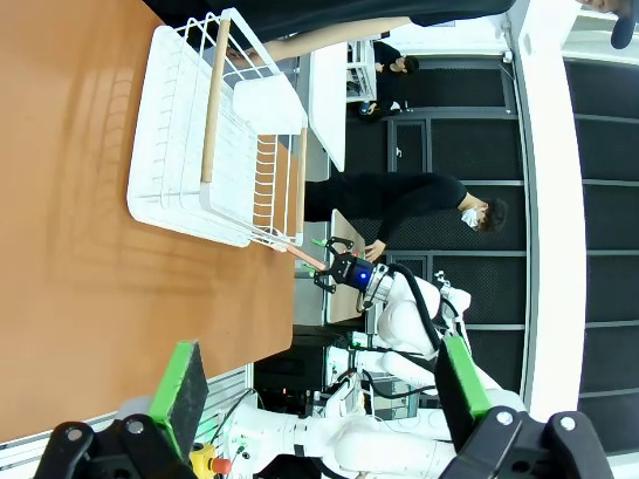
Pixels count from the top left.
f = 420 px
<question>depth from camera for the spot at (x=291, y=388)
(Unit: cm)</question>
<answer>191.5</answer>
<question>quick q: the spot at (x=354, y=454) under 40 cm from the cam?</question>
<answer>nope</answer>
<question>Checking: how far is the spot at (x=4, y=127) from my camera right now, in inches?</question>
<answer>12.9</answer>
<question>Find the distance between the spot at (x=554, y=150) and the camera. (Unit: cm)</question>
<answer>350.7</answer>
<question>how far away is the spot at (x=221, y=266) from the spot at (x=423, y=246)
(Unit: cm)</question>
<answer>341.5</answer>
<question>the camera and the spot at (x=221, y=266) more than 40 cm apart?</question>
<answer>yep</answer>
